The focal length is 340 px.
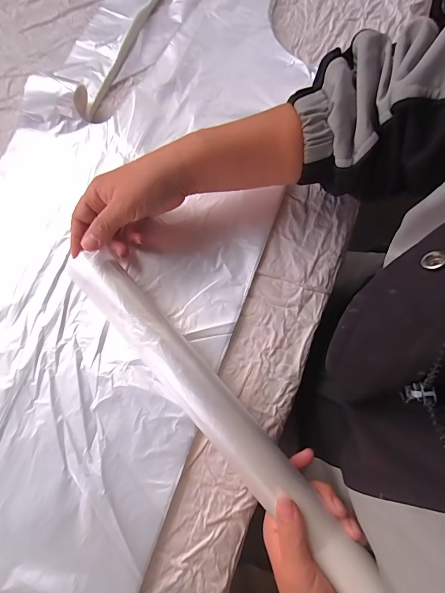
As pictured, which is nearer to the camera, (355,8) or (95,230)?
(95,230)

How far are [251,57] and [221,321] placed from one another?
12.81 inches

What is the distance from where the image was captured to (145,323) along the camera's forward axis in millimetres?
287

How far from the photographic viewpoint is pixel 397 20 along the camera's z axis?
43.6cm

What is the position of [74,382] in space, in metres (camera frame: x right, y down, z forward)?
(-0.140, 0.081, 0.307)

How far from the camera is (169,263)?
347 millimetres

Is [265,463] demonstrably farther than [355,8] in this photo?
No

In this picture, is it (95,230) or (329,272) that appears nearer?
(95,230)

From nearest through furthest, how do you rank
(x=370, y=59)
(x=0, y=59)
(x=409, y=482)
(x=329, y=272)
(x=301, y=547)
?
(x=409, y=482) < (x=301, y=547) < (x=370, y=59) < (x=329, y=272) < (x=0, y=59)

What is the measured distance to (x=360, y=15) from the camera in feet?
1.427

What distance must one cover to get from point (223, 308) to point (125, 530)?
0.210 m

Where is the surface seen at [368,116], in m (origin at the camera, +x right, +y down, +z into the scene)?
(0.110, -0.136, 0.265)

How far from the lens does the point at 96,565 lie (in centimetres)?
26.7

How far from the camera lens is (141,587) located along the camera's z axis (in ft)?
0.882

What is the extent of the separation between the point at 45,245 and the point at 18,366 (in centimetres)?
12.5

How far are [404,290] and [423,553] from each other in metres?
0.132

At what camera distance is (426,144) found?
252mm

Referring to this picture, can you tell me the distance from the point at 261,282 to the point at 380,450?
0.181m

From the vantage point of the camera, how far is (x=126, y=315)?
290 mm

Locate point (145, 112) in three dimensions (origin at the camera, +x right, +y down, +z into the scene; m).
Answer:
(-0.090, -0.211, 0.385)

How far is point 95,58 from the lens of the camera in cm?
40.4

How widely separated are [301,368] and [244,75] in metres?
0.345

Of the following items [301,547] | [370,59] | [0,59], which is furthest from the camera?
[0,59]
